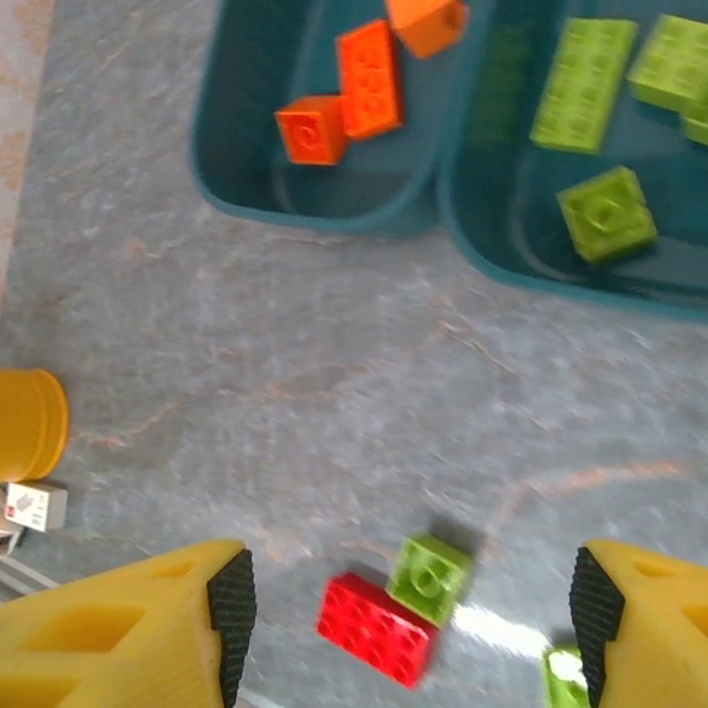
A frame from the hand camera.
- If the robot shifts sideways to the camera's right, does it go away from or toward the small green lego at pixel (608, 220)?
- Toward.
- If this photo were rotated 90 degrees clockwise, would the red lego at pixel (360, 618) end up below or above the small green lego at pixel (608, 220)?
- Above.
